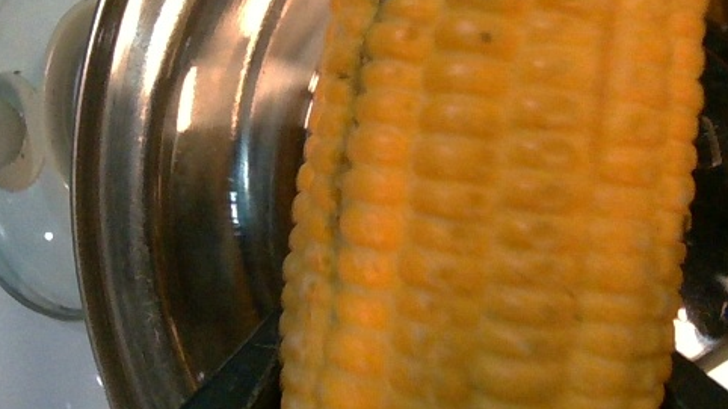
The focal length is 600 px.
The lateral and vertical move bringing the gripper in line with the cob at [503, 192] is 0.3 cm right and 3.8 cm up.
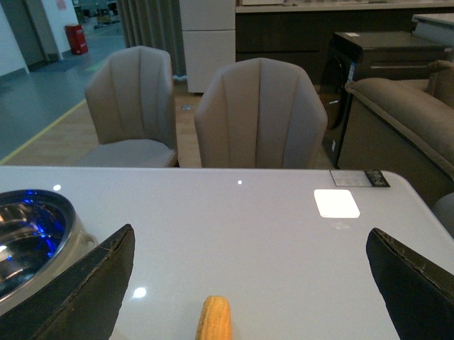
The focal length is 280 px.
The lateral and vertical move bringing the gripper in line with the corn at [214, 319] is 2.5 cm left and 28.5 cm down.
